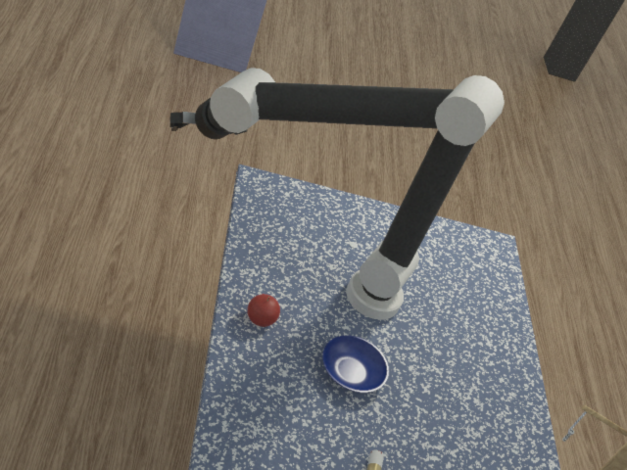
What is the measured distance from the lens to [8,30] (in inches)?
127.76

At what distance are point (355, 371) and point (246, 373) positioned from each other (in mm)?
226

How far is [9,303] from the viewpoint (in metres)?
2.383

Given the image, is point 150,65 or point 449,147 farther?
point 150,65

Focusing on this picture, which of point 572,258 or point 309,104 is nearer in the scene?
point 309,104

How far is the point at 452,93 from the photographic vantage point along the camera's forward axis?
1543mm

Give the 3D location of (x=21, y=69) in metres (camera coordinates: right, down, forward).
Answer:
(-1.043, -0.592, 3.109)

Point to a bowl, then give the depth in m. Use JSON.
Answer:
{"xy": [355, 363], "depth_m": 1.762}

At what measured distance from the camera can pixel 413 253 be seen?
70.09 inches

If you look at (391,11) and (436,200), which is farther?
(391,11)

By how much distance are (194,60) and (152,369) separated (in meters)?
1.535

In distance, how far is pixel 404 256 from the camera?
1.774 metres

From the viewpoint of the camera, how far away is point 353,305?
1.872 m

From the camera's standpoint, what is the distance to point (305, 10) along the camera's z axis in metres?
4.035

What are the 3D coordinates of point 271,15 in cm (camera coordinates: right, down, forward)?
(-18.7, -98.6, 391.1)

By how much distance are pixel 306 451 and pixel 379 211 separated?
73.6 cm

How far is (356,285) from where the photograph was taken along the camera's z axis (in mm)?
1878

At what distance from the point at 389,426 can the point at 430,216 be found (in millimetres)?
414
